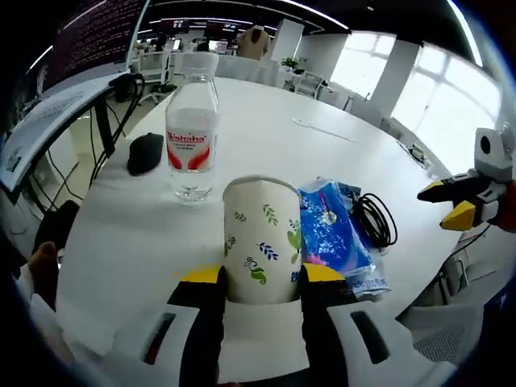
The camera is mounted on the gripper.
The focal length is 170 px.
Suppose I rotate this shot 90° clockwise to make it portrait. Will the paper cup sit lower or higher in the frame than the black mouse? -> Lower.
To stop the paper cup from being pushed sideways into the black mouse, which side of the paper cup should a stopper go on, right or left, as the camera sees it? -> Left.
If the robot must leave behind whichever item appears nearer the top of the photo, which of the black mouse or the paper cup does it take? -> The paper cup.
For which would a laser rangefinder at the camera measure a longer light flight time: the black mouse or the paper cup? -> The black mouse.
